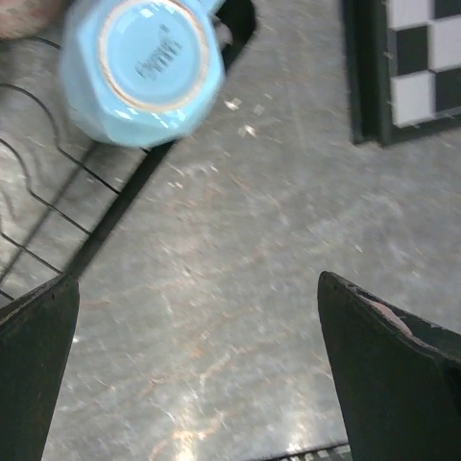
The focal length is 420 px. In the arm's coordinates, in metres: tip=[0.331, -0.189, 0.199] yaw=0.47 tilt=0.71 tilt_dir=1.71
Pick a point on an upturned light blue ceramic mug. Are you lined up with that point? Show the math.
Upturned light blue ceramic mug: pixel (141, 68)
Going straight down, the gripper lands at: (132, 206)
Gap right in the image ~ -0.010 m (measured in the arm's xy plane; from this camera angle, the point appears right of the landing spot)
Gap up in the image ~ 0.080 m
Image right, in the arm's axes = (cos(yaw), sin(yaw)) = (cos(0.47), sin(0.47)) = (0.892, 0.453)
Image up, in the arm's axes = (-sin(yaw), cos(yaw)) = (-0.453, 0.892)
Move = gap right * image right + gap up * image up = -0.010 * (0.892, 0.453) + 0.080 * (-0.453, 0.892) = (-0.045, 0.067) m
Target = tip + move = (0.331, -0.189) + (-0.045, 0.067) = (0.286, -0.122) m
Length of the move = sqrt((-0.045)**2 + 0.067**2) = 0.081 m
Lined up (within 0.02 m)? 0.081 >= 0.02, so no
